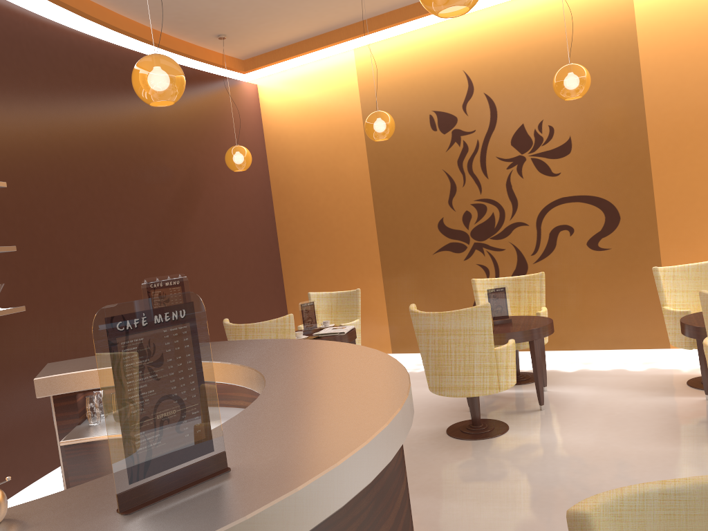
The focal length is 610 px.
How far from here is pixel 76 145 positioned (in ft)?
17.9

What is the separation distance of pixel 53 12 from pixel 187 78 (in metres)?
1.85

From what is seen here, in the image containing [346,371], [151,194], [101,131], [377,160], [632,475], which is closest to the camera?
[346,371]

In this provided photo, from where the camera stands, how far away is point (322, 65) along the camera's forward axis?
7715mm

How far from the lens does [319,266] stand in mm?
8042

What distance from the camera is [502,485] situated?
369cm

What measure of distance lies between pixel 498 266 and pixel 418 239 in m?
1.01

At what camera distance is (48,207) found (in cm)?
504

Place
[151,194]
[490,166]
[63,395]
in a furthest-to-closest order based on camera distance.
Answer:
1. [490,166]
2. [151,194]
3. [63,395]

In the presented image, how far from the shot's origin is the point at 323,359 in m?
2.55

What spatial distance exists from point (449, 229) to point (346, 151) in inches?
65.2

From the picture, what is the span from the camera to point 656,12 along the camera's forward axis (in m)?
5.85

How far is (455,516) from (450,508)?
99 millimetres

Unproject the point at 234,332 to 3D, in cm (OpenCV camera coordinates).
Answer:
(-102, 57, 525)

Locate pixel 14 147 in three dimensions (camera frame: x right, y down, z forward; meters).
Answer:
(-2.63, -0.91, 4.74)

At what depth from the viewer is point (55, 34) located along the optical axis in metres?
5.36

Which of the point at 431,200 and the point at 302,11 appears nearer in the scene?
the point at 302,11

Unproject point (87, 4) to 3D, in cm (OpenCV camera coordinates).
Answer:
(-237, -232, 545)

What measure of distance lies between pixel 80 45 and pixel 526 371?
5.35 m

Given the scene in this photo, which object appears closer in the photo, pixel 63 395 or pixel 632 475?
pixel 63 395

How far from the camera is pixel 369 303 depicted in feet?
25.4

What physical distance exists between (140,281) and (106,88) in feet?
6.20

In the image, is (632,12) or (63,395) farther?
(632,12)
